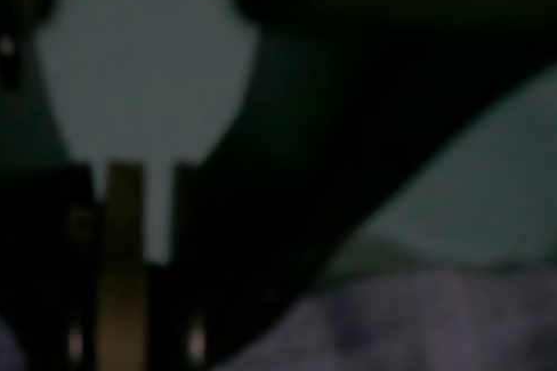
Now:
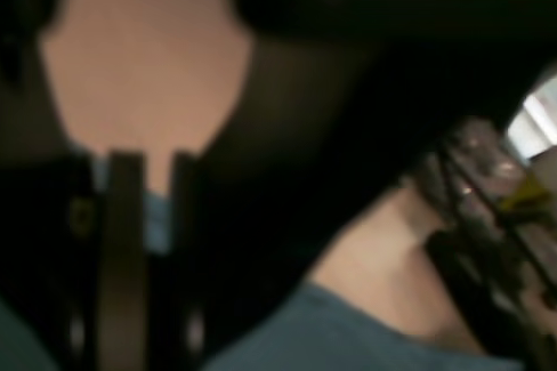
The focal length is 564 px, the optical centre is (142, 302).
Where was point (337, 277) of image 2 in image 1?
out of view
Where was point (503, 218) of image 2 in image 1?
out of view
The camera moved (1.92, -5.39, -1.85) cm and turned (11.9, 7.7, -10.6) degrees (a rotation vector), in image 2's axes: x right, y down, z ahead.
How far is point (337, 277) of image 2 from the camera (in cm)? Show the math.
In image 1: out of view, so can't triangulate
Estimated depth ~ 46.3 cm
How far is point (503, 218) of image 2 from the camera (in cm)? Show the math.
In image 1: out of view, so can't triangulate
Estimated depth ~ 86.4 cm
